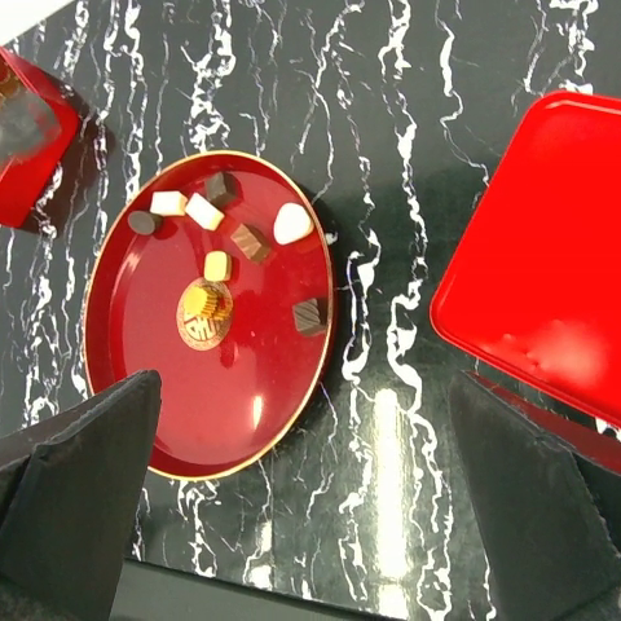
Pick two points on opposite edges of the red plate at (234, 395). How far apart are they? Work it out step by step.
Physical size ≈ 29.8 cm
Edges: (208, 153), (208, 478)
Apparent size = 478 - 153 = 325 px
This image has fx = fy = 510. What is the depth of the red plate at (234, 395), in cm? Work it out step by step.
Distance from the camera = focal length × physical size / apparent size = 510 × 29.8 / 325 = 46.8 cm
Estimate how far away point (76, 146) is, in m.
0.64
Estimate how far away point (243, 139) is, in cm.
49.4
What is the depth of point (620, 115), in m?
0.32
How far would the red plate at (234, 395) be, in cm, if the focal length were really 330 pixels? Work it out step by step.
Distance from the camera = focal length × physical size / apparent size = 330 × 29.8 / 325 = 30.3 cm
